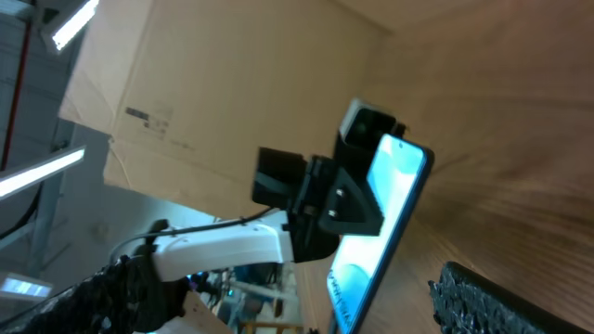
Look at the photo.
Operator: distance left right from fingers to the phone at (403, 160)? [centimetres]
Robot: 7.8 cm to the right, more or less.
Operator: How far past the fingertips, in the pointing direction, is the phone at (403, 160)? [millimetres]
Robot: 130 mm along the approach axis.
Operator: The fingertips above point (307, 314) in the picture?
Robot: Yes.
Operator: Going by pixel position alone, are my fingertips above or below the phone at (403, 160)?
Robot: The fingertips appear below the phone at (403, 160) in the photo.
